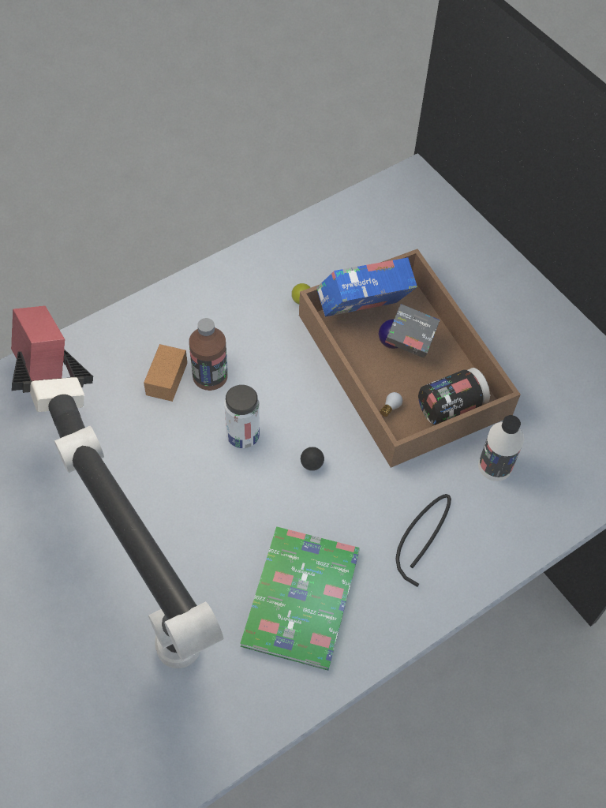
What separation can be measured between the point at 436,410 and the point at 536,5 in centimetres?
279.6

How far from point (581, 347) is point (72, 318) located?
1709 mm

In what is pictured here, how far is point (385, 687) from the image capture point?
2579 mm

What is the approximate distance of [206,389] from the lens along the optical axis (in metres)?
1.936

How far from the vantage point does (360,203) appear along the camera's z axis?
2.205m

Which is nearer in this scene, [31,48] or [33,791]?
[33,791]

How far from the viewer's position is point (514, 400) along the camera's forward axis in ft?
6.142

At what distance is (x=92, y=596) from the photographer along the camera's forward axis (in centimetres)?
171.2

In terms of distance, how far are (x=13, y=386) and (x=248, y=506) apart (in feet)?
1.479

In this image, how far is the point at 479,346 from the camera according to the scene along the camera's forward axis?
1928mm

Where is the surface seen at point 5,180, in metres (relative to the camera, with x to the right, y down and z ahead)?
(-1.003, -0.753, 3.466)

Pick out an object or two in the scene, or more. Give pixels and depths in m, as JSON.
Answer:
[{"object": "book", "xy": [301, 598], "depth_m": 1.705}]

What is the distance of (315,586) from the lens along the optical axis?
1.717 m

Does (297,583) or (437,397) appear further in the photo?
(437,397)

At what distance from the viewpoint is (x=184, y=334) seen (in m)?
2.006

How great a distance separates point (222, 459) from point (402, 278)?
481 millimetres

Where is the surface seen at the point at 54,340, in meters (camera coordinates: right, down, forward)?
(-0.426, -0.109, 1.761)

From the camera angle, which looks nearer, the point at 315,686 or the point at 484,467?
the point at 315,686
